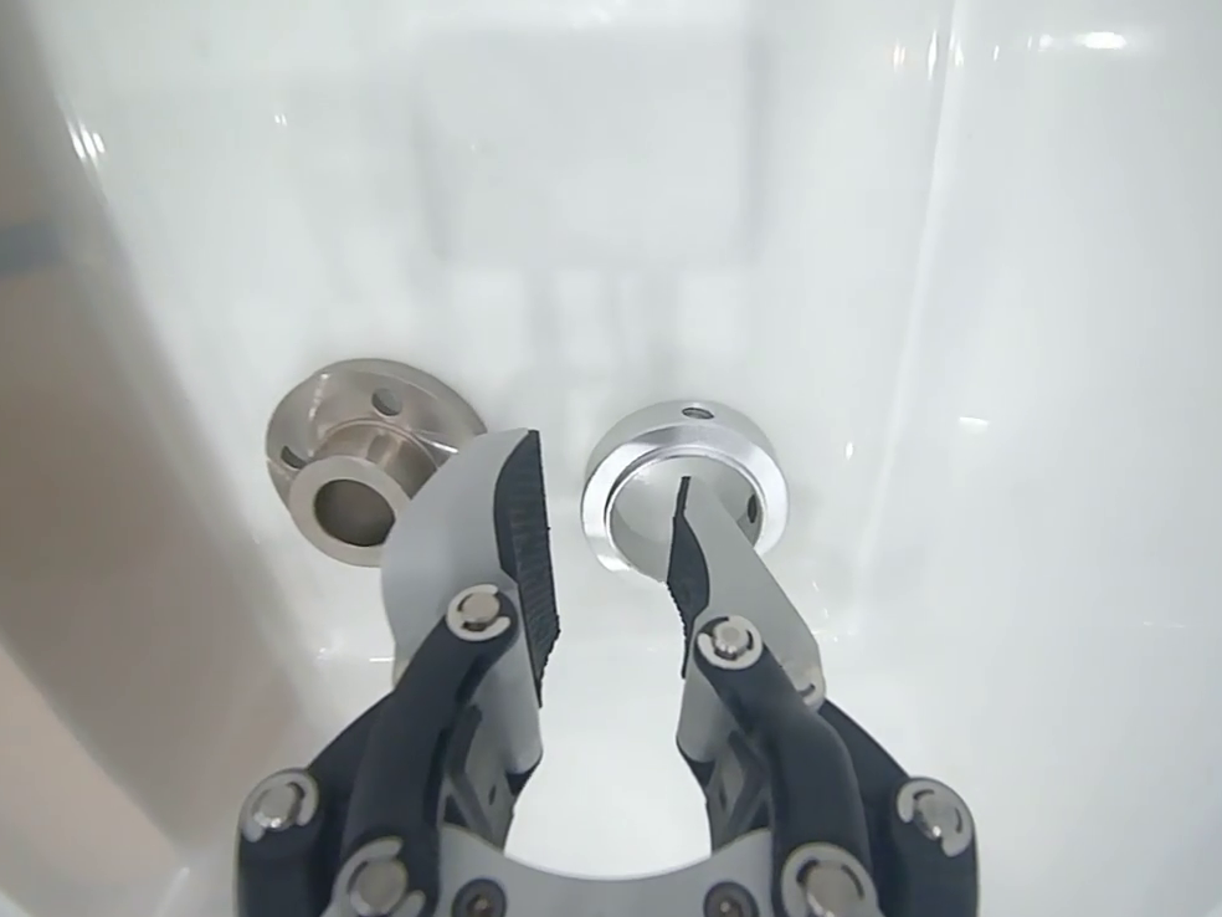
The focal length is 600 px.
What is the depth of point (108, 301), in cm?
12.6
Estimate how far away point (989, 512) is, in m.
0.154
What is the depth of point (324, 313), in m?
0.131
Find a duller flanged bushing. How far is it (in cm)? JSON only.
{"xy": [360, 457], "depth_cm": 12.7}
